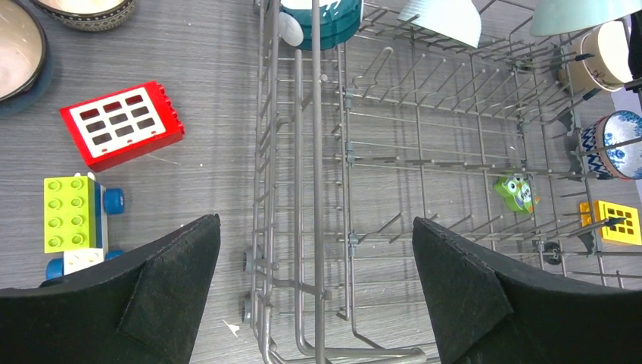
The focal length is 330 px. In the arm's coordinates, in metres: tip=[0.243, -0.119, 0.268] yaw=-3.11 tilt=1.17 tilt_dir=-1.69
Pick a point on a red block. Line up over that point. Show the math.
Red block: pixel (123, 124)
Spot straight below the gripper: (245, 254)
Gap right in the picture: about -0.136 m
Gap up in the picture: about 0.127 m
Picture right, in the arm's axes = (cos(yaw), sin(yaw)) = (cos(-3.11), sin(-3.11)) = (-1.000, -0.032)
Picture up, in the arm's axes = (-sin(yaw), cos(yaw)) = (0.032, -1.000)
Move = gap right * picture right + gap up * picture up = -0.136 * (-1.000, -0.032) + 0.127 * (0.032, -1.000) = (0.140, -0.123) m
New position = tip + move = (0.243, -0.119) + (0.140, -0.123) = (0.383, -0.242) m
Length of the move = sqrt(0.140^2 + (-0.123)^2) = 0.186 m
Already lined up (within 0.02 m)? 0.186 >= 0.02, so no
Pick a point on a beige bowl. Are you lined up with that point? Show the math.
Beige bowl: pixel (23, 45)
Spot straight below the gripper: (245, 254)
Gap right in the picture: about -0.237 m
Gap up in the picture: about 0.200 m
Picture right, in the arm's axes = (cos(yaw), sin(yaw)) = (cos(-3.11), sin(-3.11)) = (-1.000, -0.032)
Picture up, in the arm's axes = (-sin(yaw), cos(yaw)) = (0.032, -1.000)
Move = gap right * picture right + gap up * picture up = -0.237 * (-1.000, -0.032) + 0.200 * (0.032, -1.000) = (0.243, -0.192) m
New position = tip + move = (0.243, -0.119) + (0.243, -0.192) = (0.486, -0.311) m
Length of the move = sqrt(0.243^2 + (-0.192)^2) = 0.310 m
Lined up (within 0.02 m)? 0.310 >= 0.02, so no
